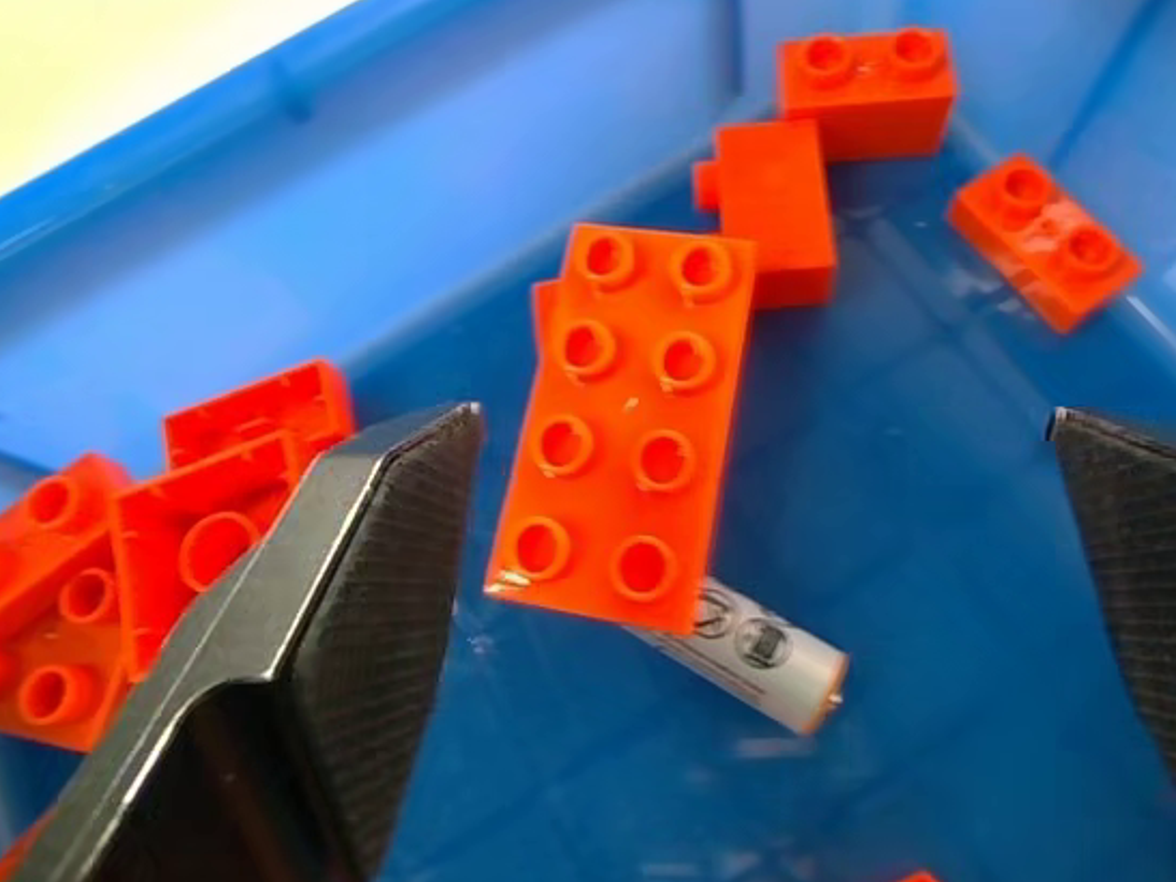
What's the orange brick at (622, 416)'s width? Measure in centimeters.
I'd estimate 3.1 cm.
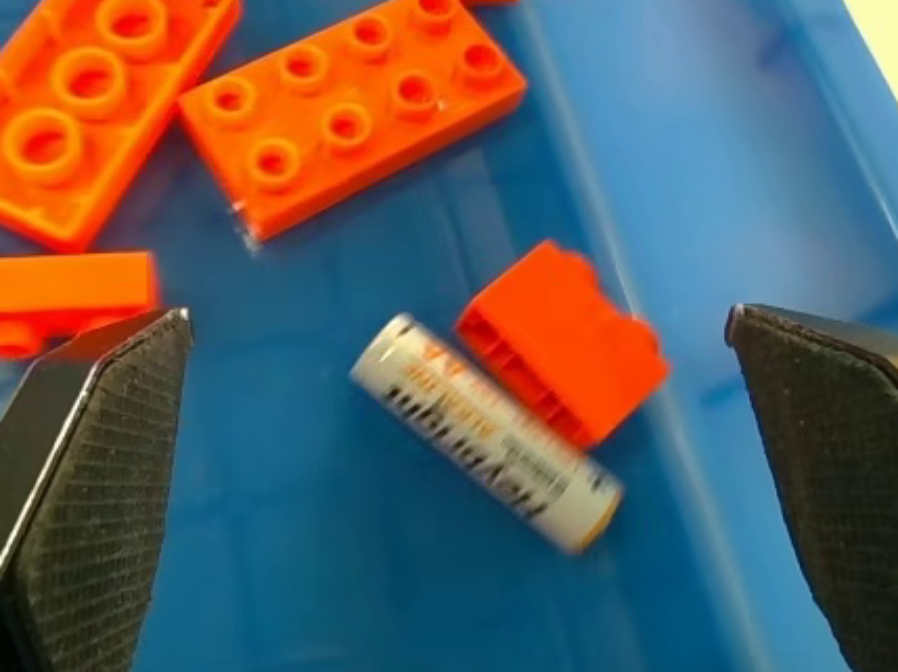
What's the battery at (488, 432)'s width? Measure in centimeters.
I'd estimate 1.4 cm.
